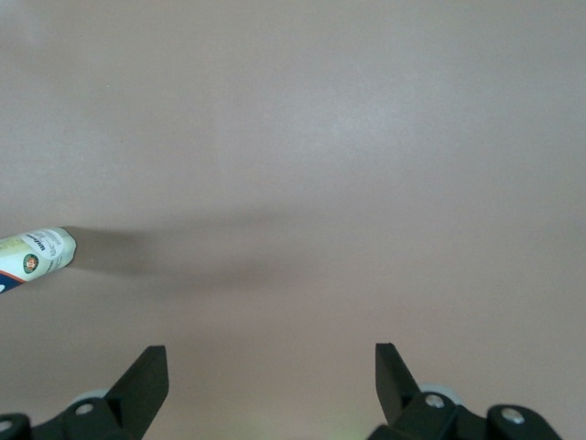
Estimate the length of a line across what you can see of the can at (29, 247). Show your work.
Actual size ≈ 6.8 cm
Opposite edges: (24, 233), (41, 275)
Size in the image = √((41 - 24)² + (275 - 233)²) = 45 px
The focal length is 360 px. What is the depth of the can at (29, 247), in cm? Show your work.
Distance from the camera = focal length · actual size / size in the image = 360 · 6.8 / 45 = 54.4 cm
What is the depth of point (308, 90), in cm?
57.9
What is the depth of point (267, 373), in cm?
66.1
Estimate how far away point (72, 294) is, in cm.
63.5
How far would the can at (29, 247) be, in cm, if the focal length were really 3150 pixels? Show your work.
Distance from the camera = focal length · actual size / size in the image = 3150 · 6.8 / 45 = 476.0 cm
